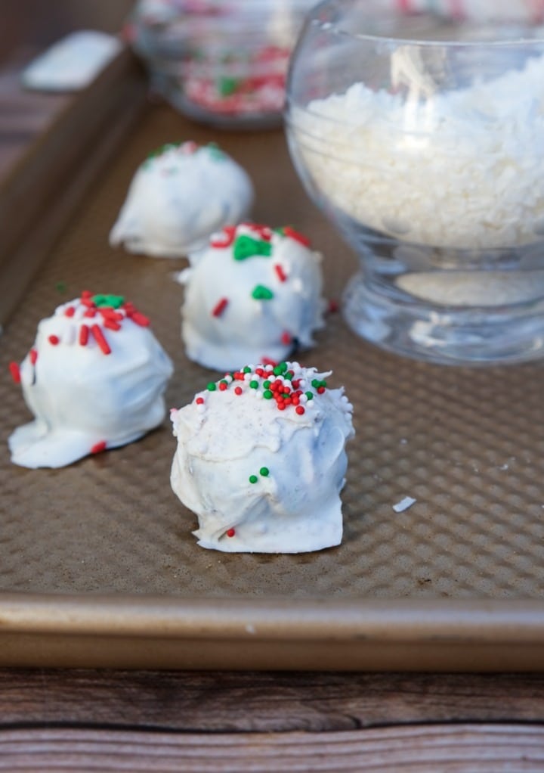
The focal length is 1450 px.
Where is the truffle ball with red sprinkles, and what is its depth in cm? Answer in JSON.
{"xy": [264, 459], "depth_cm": 28.4}
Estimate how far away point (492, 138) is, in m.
0.318
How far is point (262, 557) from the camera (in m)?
0.289
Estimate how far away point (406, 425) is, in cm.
32.8
